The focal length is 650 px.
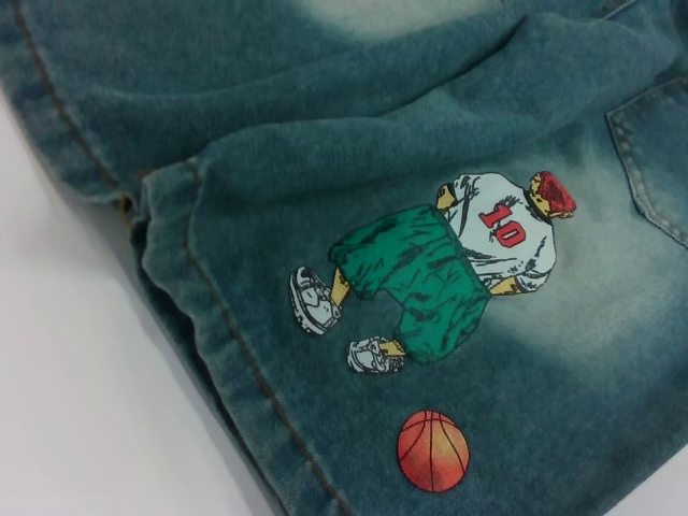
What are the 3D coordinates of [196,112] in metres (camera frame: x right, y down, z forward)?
(-0.050, -0.053, 0.234)

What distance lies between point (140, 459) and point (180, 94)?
13.1 cm

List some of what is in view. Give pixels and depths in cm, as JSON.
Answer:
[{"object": "printed basketball", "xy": [432, 453], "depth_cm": 22.3}]

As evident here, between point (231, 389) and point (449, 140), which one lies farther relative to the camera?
point (449, 140)

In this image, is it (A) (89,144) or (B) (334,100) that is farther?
(B) (334,100)

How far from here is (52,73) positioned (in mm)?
225

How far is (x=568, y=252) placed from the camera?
29.8 cm

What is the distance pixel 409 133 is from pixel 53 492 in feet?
0.567

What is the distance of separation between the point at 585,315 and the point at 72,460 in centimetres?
21.0

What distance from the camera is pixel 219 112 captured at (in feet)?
0.780

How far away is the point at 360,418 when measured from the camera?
217 millimetres

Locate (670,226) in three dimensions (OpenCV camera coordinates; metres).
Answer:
(0.171, -0.018, 0.339)

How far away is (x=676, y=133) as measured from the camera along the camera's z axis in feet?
1.235

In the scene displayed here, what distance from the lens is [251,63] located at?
26.5 cm

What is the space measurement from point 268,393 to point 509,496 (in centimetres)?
9.3

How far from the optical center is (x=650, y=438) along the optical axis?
26.8 centimetres

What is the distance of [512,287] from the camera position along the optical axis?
27.2cm

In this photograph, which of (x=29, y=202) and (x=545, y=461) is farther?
(x=545, y=461)
